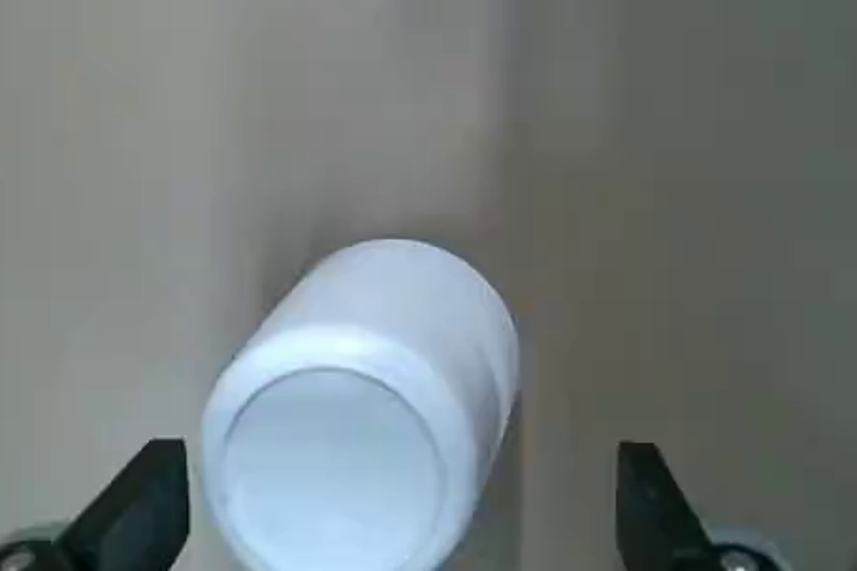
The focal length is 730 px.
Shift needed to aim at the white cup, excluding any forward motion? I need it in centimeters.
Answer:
0.8 cm left; 1.6 cm up
